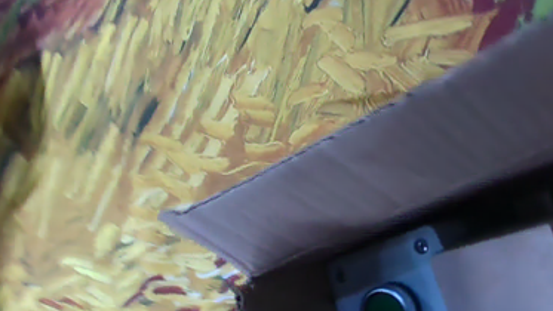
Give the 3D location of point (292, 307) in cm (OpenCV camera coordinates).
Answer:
(0.8, 7.4, 32.4)

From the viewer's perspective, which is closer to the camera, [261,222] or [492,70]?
[492,70]

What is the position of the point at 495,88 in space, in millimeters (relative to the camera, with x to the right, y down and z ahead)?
(66, -20, 201)

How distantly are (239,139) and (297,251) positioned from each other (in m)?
0.208

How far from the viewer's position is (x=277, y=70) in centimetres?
46.2

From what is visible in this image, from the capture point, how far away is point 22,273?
637 mm

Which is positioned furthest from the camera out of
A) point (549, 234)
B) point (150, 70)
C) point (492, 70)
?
point (150, 70)

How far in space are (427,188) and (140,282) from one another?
358 millimetres

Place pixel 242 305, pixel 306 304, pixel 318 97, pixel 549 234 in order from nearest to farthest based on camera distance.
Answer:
pixel 549 234 < pixel 242 305 < pixel 306 304 < pixel 318 97

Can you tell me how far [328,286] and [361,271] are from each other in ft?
0.074

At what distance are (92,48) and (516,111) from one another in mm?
433

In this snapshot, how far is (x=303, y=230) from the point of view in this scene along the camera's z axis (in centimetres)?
26.9

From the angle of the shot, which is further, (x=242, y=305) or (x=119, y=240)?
(x=119, y=240)

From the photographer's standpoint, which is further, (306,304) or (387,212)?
(306,304)

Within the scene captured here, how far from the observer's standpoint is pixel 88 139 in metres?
0.577

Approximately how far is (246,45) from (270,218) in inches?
9.40

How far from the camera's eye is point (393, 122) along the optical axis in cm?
21.3

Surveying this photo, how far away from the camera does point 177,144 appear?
0.519 meters

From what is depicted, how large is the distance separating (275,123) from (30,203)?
0.280 m

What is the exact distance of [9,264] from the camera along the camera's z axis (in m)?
0.646

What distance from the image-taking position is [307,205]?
0.253m

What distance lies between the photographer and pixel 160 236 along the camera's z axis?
53.2 cm

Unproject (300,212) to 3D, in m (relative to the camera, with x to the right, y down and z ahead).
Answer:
(0.009, 0.022, 0.258)
